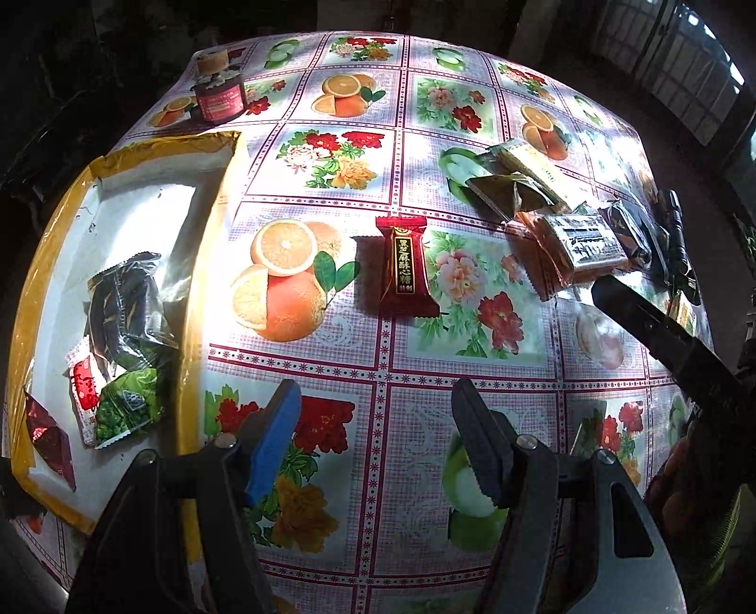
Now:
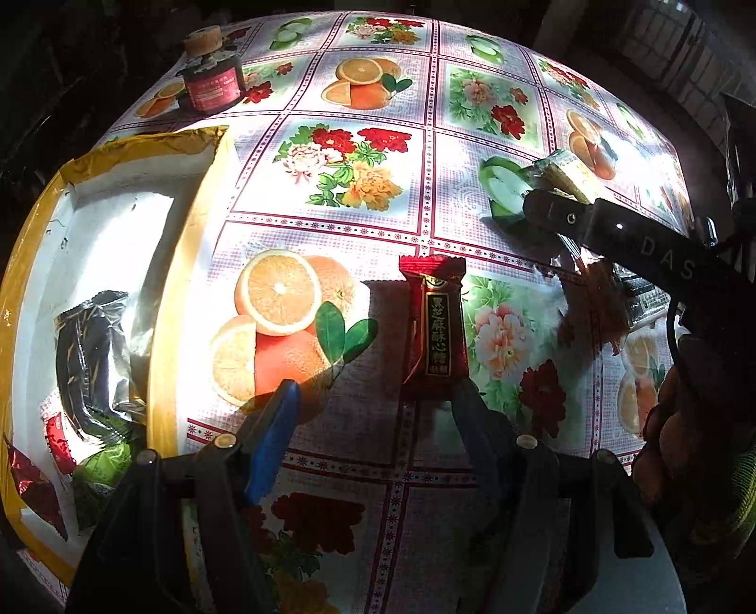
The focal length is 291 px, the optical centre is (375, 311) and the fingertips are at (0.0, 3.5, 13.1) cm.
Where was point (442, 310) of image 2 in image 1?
[407, 248]
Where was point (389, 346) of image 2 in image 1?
[369, 278]
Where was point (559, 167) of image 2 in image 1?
[508, 151]
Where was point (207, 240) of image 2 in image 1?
[229, 214]
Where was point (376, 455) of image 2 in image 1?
[362, 359]
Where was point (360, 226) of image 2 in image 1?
[345, 200]
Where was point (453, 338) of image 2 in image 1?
[416, 267]
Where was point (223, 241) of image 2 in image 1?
[240, 215]
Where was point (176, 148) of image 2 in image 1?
[198, 147]
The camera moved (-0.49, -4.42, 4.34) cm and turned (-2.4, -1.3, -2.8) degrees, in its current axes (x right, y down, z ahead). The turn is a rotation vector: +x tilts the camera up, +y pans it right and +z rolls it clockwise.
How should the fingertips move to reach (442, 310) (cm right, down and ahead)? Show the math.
In image 1: (407, 248)
Lens distortion: small
With the camera's turn undone = (407, 248) rotated by (2.4, 1.3, 2.8) degrees = (417, 237)
Parallax in y = 237 - 310 = -73 px
Pixels from centre = 237 - 311 = -74 px
Depth = (focal length * move down - pixels from centre * move ahead) / parallax = (291 * (-4.42) - (-74) * 4.34) / (-73) = (-1286.22 - (-321.16)) / (-73) = -965.06 / (-73) = 13.2 cm
Right of the camera = (x - centre x) * depth / focal length = (442 - 375) * 13.2 / 291 = 3.0 cm
Down from the camera = (y - centre y) * depth / focal length = (310 - 311) * 13.2 / 291 = 0.0 cm
Offset = (right, down, depth) - fingertips = (3.0, 0.0, 13.2) - (0.0, 3.5, 13.1) = (3.0, -3.5, 0.1) cm
Between the fingers? no
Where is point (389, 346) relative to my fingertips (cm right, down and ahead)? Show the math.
In image 1: (369, 278)
Lens distortion: small
With the camera's turn undone = (369, 278) rotated by (2.4, 1.3, 2.8) degrees = (378, 266)
Parallax in y = 266 - 346 = -80 px
Pixels from centre = 266 - 311 = -45 px
Depth = (focal length * move down - pixels from centre * move ahead) / parallax = (291 * (-4.42) - (-45) * 4.34) / (-80) = (-1286.22 - (-195.3)) / (-80) = -1090.92 / (-80) = 13.6 cm
Right of the camera = (x - centre x) * depth / focal length = (389 - 375) * 13.6 / 291 = 0.7 cm
Down from the camera = (y - centre y) * depth / focal length = (346 - 311) * 13.6 / 291 = 1.6 cm
Offset = (right, down, depth) - fingertips = (0.7, 1.6, 13.6) - (0.0, 3.5, 13.1) = (0.7, -1.9, 0.5) cm
Between the fingers? maybe
